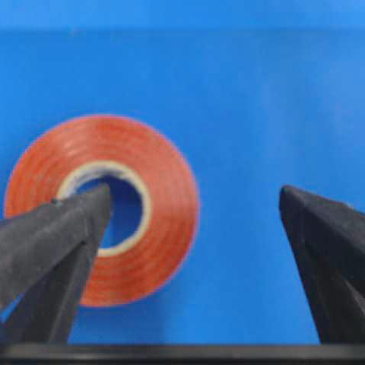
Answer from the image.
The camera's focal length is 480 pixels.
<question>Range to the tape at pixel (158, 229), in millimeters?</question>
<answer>Around 198 mm.</answer>
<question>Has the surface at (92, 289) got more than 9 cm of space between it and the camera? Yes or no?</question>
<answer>Yes.</answer>
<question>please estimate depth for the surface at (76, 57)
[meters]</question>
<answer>Around 0.228 m.</answer>
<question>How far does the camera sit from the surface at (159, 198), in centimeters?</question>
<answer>Around 20.1 cm.</answer>
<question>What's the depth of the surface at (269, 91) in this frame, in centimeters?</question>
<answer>Around 23.3 cm.</answer>
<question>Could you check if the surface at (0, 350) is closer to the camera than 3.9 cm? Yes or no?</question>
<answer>No.</answer>
